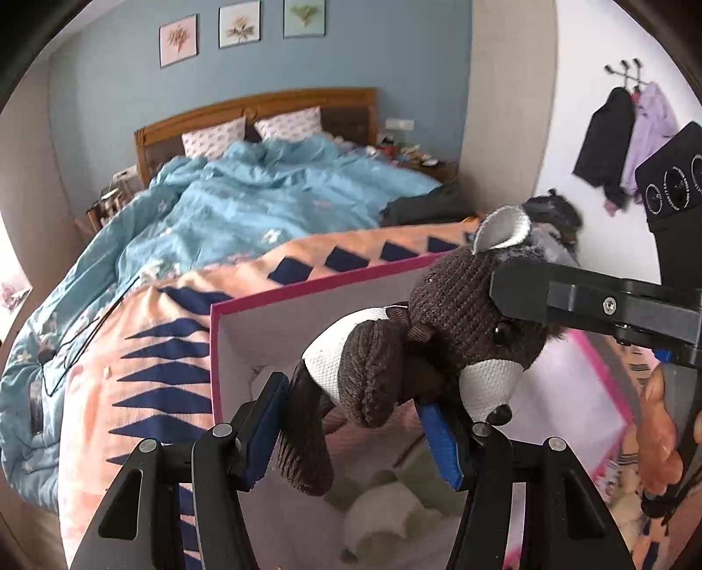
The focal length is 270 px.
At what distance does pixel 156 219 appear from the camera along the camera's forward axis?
2.850ft

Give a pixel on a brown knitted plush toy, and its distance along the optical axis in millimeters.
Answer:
[439, 333], 89 millimeters

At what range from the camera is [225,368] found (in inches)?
7.49

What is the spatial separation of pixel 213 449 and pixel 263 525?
0.405ft

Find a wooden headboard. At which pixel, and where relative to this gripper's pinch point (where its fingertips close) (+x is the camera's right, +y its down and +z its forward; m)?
(263, 105), offset (-0.605, -1.427, 1.257)

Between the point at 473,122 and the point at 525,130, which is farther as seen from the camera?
the point at 473,122

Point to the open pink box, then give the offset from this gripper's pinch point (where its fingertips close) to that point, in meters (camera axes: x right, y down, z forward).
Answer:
(316, 285), offset (-0.030, -0.055, 0.094)

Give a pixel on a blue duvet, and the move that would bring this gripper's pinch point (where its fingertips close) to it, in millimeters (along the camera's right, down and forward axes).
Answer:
(263, 197), offset (-313, -429, 733)

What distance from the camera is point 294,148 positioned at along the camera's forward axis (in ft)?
4.224

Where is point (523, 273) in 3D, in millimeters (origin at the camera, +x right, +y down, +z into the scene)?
(52, -11, 70)

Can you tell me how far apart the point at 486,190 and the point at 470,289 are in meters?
2.325

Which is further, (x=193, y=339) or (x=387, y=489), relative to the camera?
(x=193, y=339)

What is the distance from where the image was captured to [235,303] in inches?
8.17

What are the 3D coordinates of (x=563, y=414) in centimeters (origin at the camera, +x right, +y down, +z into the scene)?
(19.2, 9.6, 17.7)

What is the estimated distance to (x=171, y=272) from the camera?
536 millimetres

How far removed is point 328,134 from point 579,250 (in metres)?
1.828

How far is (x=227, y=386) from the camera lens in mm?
182

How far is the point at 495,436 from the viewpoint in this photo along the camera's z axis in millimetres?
66

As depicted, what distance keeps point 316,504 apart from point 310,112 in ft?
6.418

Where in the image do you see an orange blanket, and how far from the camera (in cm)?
(145, 360), 28.1 cm

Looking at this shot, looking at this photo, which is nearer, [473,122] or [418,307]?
[418,307]

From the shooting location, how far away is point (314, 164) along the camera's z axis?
1.251m
